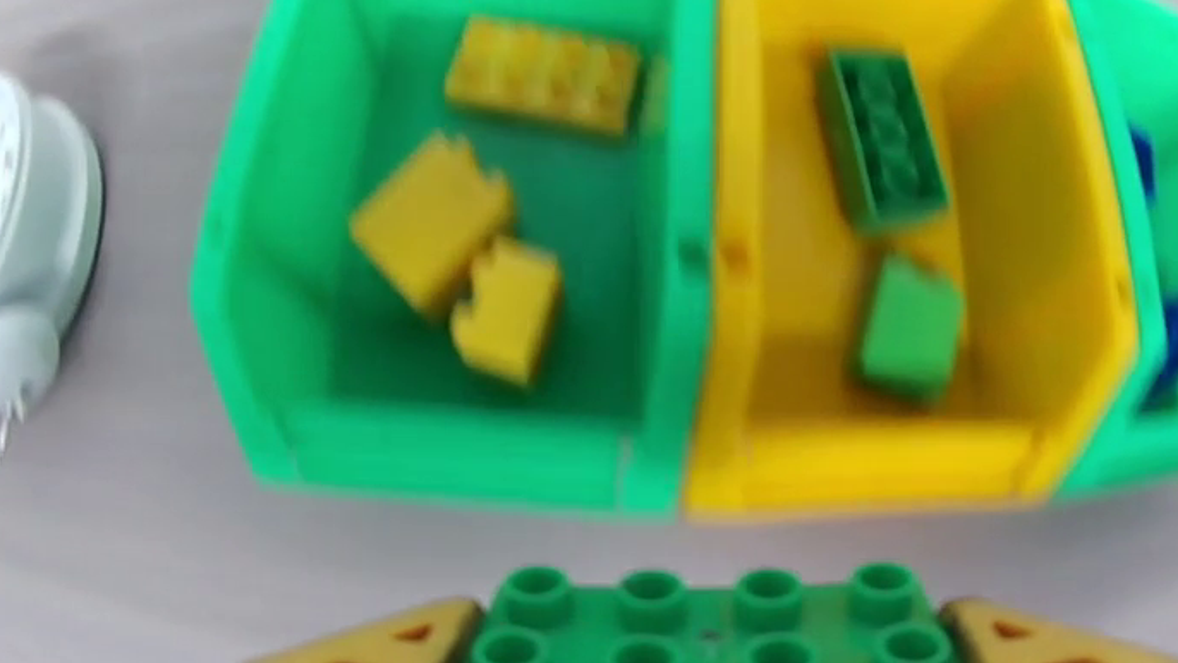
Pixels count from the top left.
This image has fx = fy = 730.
The yellow brick near (500,328) has a width of 22 mm.
The true length of the yellow brick near (500,328), not its pixel size, is 36 mm.
The estimated depth of the yellow brick near (500,328) from the camera is 186 mm.
Along the camera's viewing axis, the green plastic bin near (309,139) is 174 mm out.
From where the picture was taken, the yellow lego near (514,67) is about 225 mm away.
